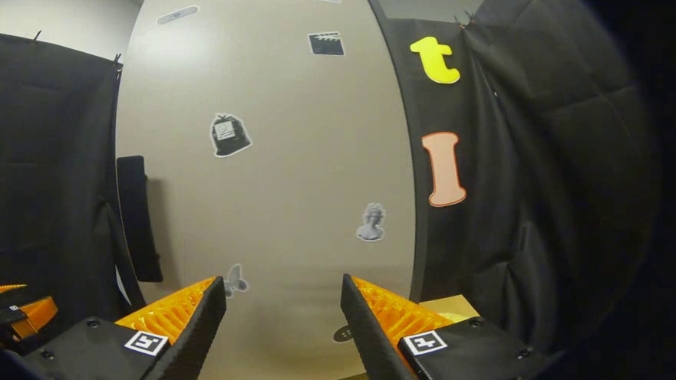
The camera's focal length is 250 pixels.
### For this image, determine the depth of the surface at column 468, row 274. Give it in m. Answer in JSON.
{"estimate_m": 0.905}

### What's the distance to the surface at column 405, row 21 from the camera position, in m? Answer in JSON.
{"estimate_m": 0.868}

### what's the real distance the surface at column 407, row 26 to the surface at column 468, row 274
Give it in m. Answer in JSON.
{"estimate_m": 1.200}

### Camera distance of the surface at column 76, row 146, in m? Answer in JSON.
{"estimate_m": 0.435}

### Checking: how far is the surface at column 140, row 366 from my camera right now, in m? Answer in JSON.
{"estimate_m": 0.039}

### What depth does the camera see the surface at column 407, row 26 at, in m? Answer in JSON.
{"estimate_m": 0.868}

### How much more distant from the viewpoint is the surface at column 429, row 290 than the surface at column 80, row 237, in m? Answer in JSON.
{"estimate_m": 0.483}

